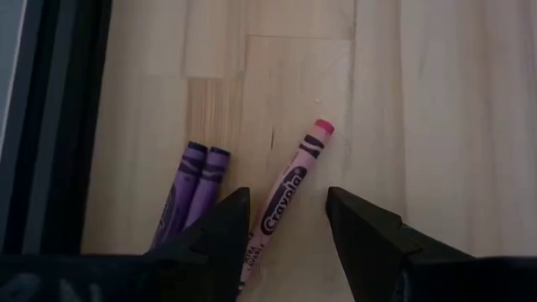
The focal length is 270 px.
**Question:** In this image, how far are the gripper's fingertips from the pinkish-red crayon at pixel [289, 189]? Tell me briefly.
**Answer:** 0.5 in away.

